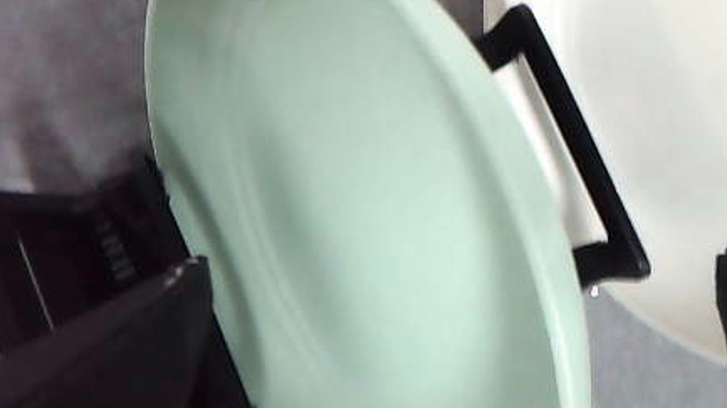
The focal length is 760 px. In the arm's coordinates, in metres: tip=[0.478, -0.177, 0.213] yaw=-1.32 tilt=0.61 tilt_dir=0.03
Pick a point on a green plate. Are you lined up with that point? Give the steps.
Green plate: pixel (355, 242)
Spot straight below the gripper: (418, 288)
Offset right in the picture: about -0.018 m
Offset up in the picture: about 0.015 m
Picture right, in the arm's axes = (cos(yaw), sin(yaw)) = (cos(-1.32), sin(-1.32)) = (0.248, -0.969)
Picture up, in the arm's axes = (-sin(yaw), cos(yaw)) = (0.969, 0.248)
Move = offset right * picture right + offset up * picture up = -0.018 * (0.248, -0.969) + 0.015 * (0.969, 0.248) = (0.010, 0.021) m
Target = tip + move = (0.478, -0.177) + (0.010, 0.021) = (0.488, -0.156) m
Distance to move = sqrt(0.010^2 + 0.021^2) = 0.023 m
Lined up (within 0.02 m)? 0.023 >= 0.02, so no
